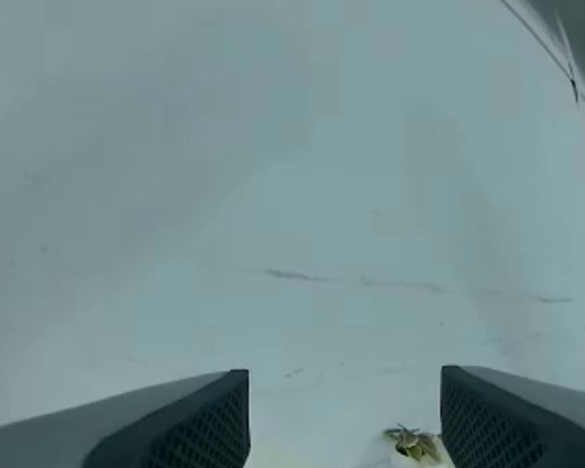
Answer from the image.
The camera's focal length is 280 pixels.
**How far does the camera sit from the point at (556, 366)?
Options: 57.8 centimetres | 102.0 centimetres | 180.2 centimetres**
57.8 centimetres

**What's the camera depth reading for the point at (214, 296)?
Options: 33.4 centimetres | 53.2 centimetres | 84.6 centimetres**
33.4 centimetres

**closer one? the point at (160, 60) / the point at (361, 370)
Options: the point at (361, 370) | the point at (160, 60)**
the point at (160, 60)

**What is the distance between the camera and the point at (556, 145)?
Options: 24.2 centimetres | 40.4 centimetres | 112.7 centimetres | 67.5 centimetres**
67.5 centimetres

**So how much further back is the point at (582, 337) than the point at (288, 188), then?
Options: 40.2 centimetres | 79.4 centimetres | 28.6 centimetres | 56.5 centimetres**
28.6 centimetres

